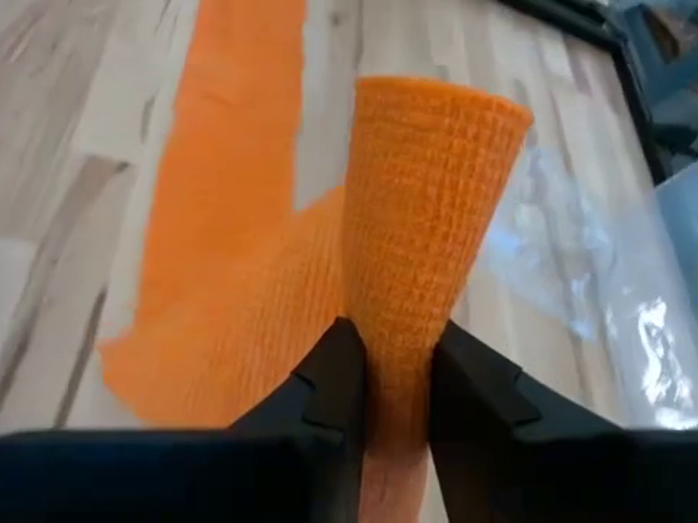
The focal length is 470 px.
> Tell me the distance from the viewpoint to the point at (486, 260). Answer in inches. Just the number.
17
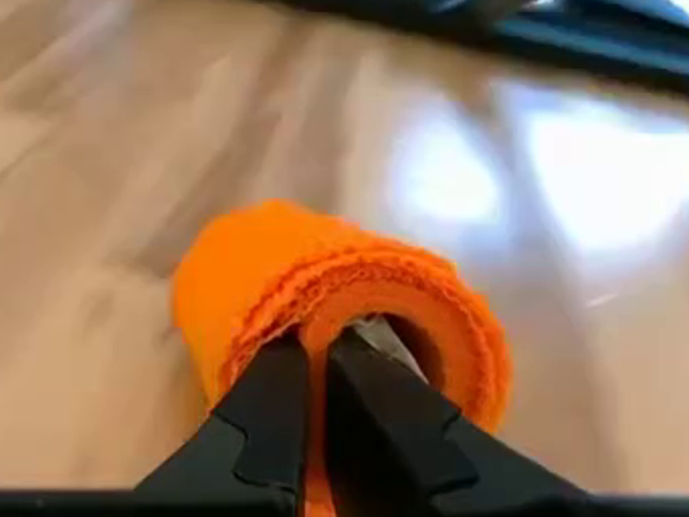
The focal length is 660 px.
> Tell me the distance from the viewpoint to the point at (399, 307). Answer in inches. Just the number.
4
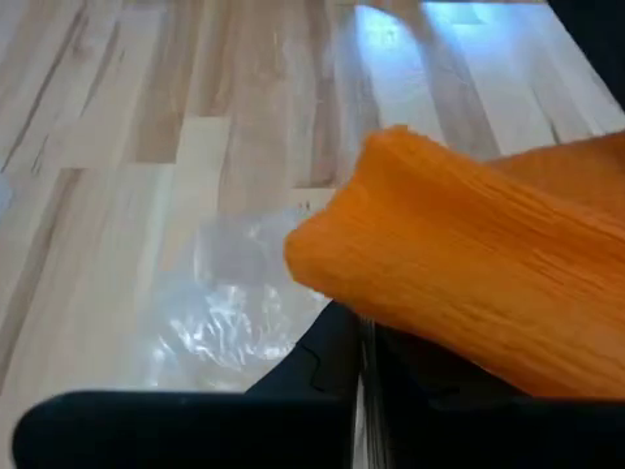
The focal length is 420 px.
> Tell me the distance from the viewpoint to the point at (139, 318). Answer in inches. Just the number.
10
